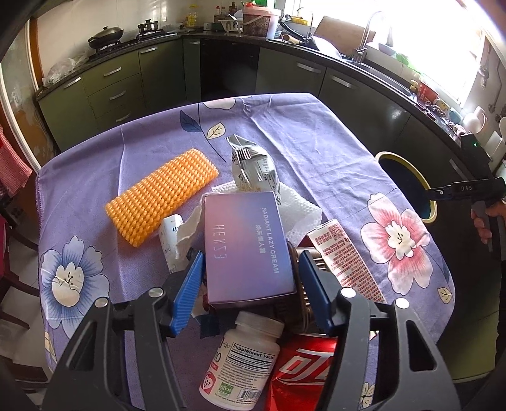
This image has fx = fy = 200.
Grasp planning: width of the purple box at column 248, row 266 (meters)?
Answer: 0.050 meters
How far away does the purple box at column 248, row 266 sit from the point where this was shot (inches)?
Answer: 4.4 inches
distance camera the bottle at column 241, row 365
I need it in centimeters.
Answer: 10.2 centimeters
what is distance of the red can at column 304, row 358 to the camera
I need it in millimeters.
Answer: 101 millimeters
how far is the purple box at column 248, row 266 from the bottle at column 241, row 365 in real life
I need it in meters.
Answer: 0.076 meters
